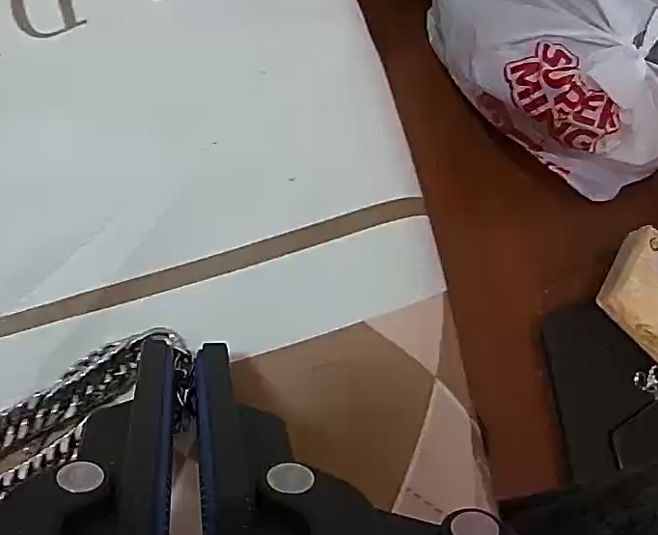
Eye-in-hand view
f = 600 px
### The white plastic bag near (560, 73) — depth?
About 46.3 centimetres.

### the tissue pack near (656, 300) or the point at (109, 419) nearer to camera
The point at (109, 419).

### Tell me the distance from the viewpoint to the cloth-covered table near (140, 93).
About 13.9 centimetres.

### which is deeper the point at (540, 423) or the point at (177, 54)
The point at (540, 423).

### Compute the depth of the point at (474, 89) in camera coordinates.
About 56.5 centimetres.

